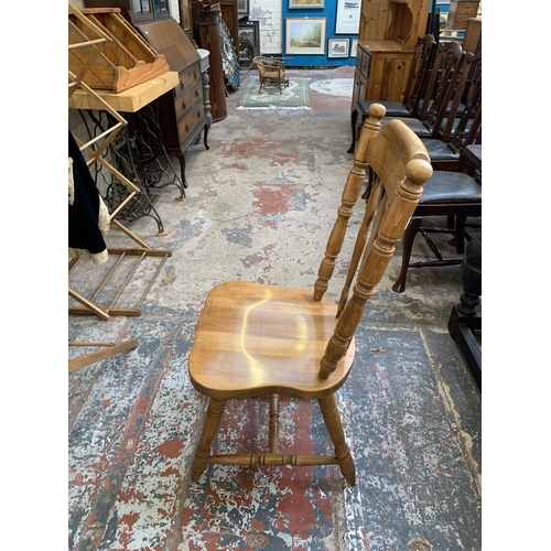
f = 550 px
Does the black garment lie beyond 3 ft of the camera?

Yes

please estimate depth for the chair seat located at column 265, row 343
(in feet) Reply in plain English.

The camera sees the chair seat located at column 265, row 343 at a depth of 4.5 ft.

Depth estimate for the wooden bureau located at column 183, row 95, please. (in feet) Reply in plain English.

In this image, the depth of the wooden bureau located at column 183, row 95 is roughly 9.6 ft.

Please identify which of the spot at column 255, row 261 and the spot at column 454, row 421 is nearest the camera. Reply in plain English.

Depth-wise, of the spot at column 255, row 261 and the spot at column 454, row 421, the nearer is the spot at column 454, row 421.

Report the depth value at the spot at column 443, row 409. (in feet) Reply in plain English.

The range from the camera to the spot at column 443, row 409 is 5.5 ft.

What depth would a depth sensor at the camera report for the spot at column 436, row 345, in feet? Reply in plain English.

The spot at column 436, row 345 appears at a camera distance of 6.3 ft.

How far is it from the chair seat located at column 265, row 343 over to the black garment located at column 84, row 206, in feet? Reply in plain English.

The straight-line distance between the chair seat located at column 265, row 343 and the black garment located at column 84, row 206 is 2.2 ft.

